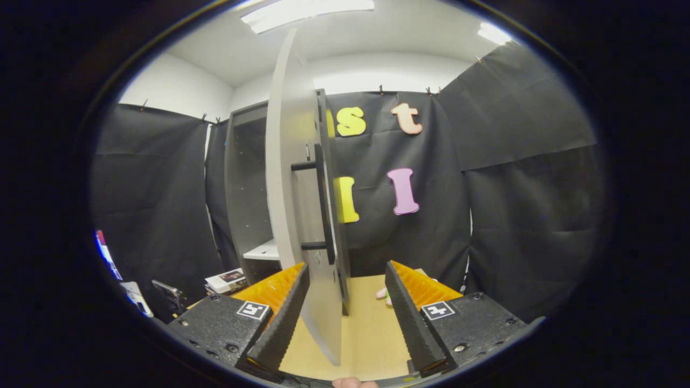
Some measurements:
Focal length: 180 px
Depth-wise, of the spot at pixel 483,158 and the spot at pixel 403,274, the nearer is the spot at pixel 403,274.
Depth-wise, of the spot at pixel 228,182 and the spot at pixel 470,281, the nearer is the spot at pixel 228,182.
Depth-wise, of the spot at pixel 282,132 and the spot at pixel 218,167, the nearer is the spot at pixel 282,132.
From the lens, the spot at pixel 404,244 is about 93.5 cm away.
